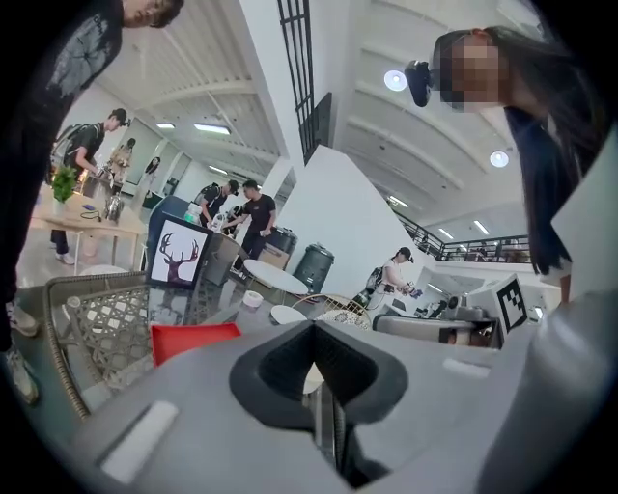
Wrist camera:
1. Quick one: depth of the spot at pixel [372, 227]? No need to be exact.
3.2 metres.
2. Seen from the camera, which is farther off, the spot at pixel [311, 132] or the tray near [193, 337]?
The spot at pixel [311, 132].
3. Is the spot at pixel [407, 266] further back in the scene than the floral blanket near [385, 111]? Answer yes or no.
Not visible.
